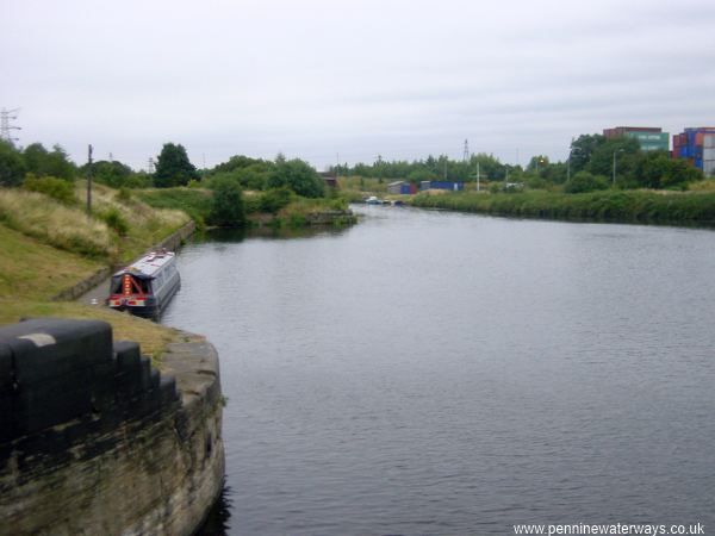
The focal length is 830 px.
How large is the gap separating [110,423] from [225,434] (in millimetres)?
6683

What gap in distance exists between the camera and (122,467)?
9586 millimetres

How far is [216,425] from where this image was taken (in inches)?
497

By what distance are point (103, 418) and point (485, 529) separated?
6092mm

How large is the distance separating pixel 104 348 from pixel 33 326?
79cm

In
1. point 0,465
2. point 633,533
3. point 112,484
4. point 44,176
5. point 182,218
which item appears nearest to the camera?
point 0,465

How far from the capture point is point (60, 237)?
3309cm

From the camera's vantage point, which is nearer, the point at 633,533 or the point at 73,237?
the point at 633,533

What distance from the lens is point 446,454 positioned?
15117mm

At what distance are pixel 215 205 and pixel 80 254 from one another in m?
45.1

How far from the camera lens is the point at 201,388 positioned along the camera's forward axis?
12031 mm

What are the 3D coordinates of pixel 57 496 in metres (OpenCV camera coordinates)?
(-3.11, 2.37, 8.63)

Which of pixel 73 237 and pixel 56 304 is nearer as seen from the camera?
pixel 56 304

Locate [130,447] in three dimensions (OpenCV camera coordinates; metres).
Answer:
(-2.67, 2.11, 9.77)

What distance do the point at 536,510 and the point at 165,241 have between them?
3924 cm

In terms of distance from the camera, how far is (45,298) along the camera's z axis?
77.0 ft

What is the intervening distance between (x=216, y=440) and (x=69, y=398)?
420 centimetres

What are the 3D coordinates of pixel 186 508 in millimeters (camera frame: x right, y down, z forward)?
(-2303, 3234, 11195)

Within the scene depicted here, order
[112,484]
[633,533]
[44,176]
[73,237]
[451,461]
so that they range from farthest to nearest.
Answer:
[44,176] → [73,237] → [451,461] → [633,533] → [112,484]

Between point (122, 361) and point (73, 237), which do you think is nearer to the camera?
point (122, 361)

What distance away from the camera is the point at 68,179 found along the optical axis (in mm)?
53250

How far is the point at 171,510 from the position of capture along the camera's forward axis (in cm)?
1066

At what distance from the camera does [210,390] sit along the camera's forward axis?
486 inches
